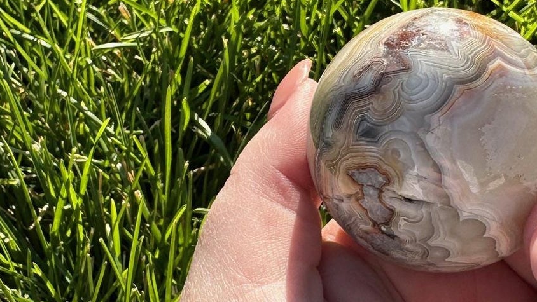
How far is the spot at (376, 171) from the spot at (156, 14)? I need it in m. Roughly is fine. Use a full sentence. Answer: Going straight from the spot at (376, 171) to the spot at (156, 14) covers 0.11 m.
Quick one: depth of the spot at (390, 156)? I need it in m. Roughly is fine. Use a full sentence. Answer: The estimated depth of the spot at (390, 156) from the camera is 0.26 m.
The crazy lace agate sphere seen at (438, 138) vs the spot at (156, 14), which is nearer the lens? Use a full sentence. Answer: Out of the crazy lace agate sphere seen at (438, 138) and the spot at (156, 14), closest to the camera is the crazy lace agate sphere seen at (438, 138).
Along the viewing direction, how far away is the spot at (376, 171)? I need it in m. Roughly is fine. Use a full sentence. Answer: The depth at the spot at (376, 171) is 0.26 m.
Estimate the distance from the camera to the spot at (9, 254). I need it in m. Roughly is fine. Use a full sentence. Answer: From the lens, the spot at (9, 254) is about 0.31 m away.
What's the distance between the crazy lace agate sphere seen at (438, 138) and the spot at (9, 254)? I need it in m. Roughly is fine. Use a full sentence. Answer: Going straight from the crazy lace agate sphere seen at (438, 138) to the spot at (9, 254) covers 0.10 m.
